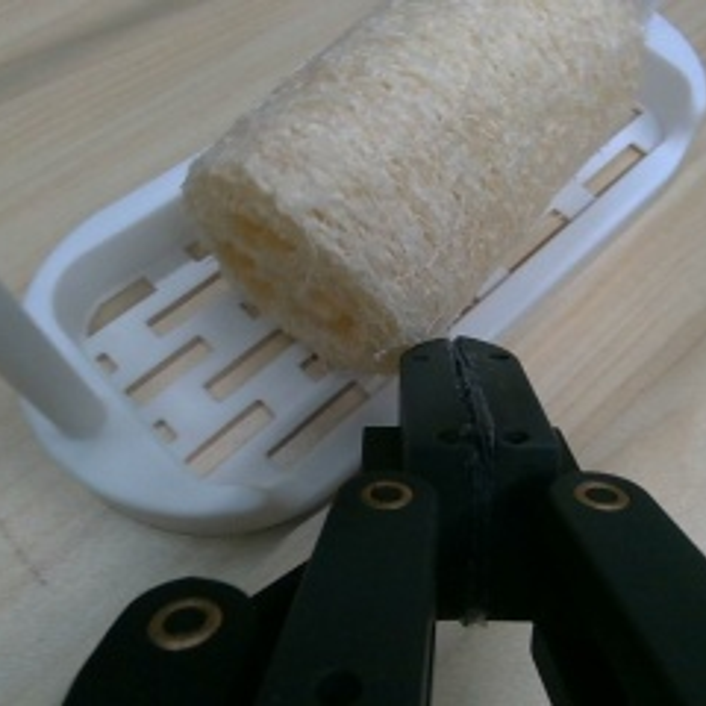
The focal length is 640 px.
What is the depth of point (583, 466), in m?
0.123
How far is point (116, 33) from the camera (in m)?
0.159
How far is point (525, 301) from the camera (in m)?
0.132
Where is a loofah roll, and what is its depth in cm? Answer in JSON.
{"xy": [369, 192], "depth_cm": 8.8}
